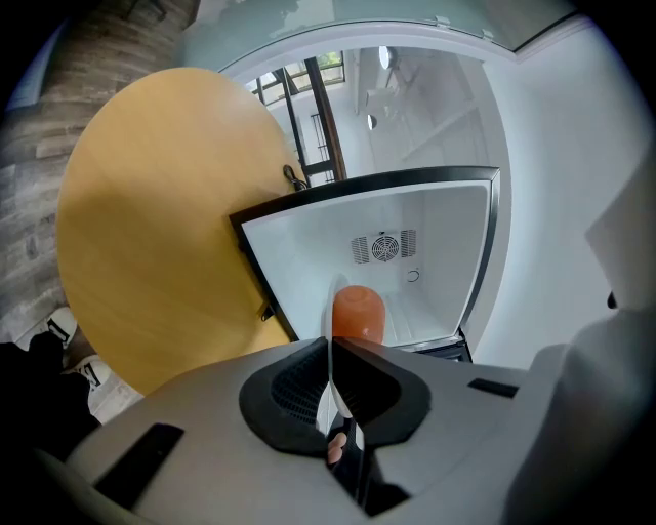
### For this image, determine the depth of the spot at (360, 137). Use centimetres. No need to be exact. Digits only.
316

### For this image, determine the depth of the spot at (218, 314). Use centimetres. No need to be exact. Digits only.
21

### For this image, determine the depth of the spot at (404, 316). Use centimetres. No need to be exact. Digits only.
42

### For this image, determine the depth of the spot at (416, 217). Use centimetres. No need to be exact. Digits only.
39

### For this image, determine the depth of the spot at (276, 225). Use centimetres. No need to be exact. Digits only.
32

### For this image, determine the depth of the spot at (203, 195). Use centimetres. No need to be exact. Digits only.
21

